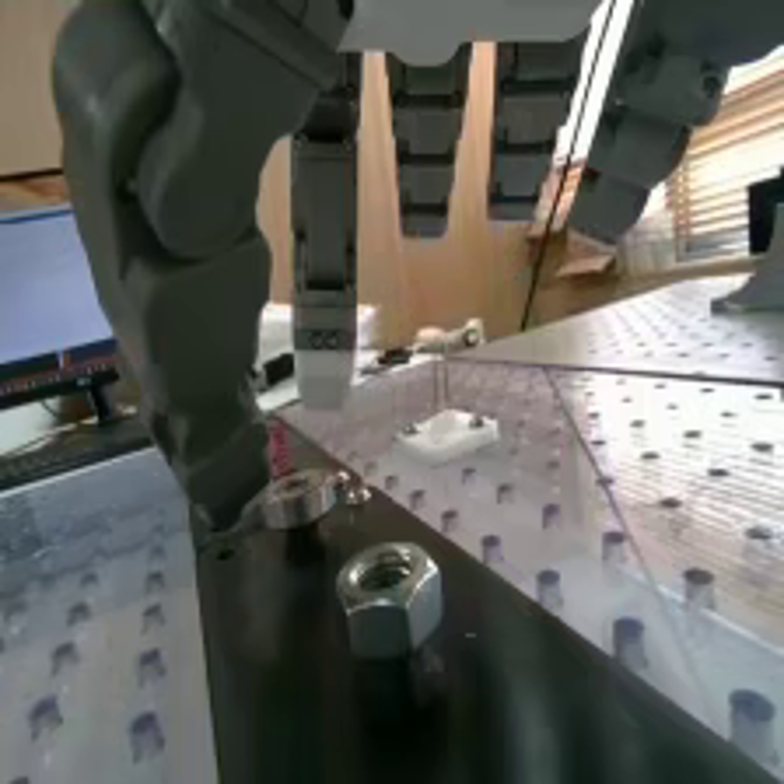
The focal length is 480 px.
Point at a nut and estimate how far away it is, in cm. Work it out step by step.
Position in the image: (390, 600)
Edge pixels: (345, 606), (439, 595)
Apparent span = √((439 - 345)² + (606 - 595)²) = 95 px
Actual span ≈ 1.8 cm
Distance from the camera = focal length · actual span / apparent span = 480 · 1.8 / 95 = 9.1 cm
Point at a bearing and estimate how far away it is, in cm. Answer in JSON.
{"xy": [302, 502], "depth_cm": 14.6}
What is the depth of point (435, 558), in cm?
13.3
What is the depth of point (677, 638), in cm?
9.9
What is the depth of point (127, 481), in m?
0.324
